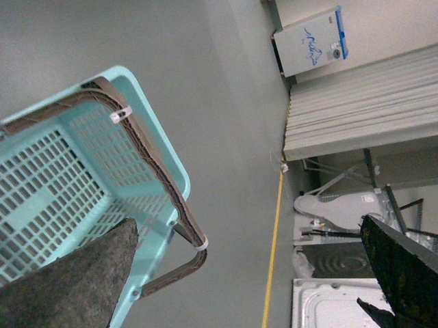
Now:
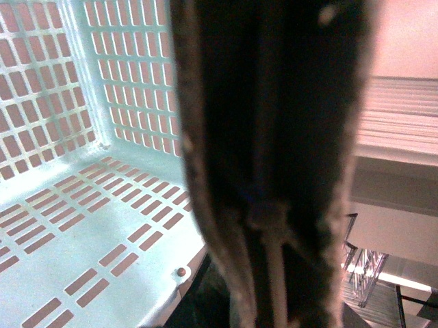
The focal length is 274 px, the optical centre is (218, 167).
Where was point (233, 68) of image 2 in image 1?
moved
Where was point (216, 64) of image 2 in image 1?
moved
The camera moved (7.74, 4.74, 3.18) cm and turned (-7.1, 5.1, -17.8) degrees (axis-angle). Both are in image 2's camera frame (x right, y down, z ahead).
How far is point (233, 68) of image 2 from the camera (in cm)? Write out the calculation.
Same point in image 1: it moved, so can't triangulate
Depth ≈ 6.2 cm
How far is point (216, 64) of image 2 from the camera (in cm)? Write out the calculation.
Same point in image 1: it moved, so can't triangulate
Depth ≈ 6.2 cm
